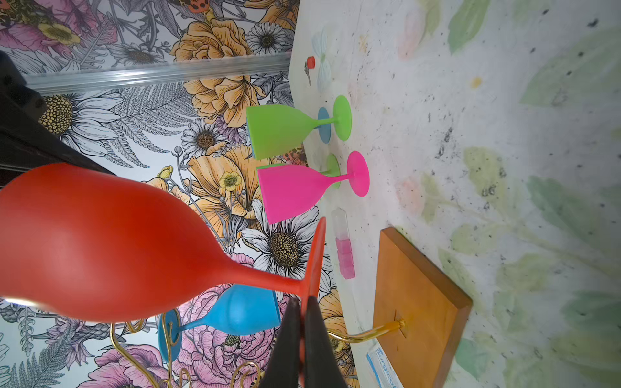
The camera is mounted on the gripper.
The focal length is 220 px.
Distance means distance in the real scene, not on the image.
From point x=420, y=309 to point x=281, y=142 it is 28.1 cm.
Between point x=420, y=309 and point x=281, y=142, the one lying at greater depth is point x=281, y=142.
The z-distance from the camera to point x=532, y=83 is 13.5 cm.
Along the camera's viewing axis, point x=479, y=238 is 18.7 cm out.
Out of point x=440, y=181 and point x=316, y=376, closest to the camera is point x=316, y=376.
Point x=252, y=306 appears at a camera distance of 33.0 cm.
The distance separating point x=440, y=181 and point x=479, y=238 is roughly 5.8 cm.
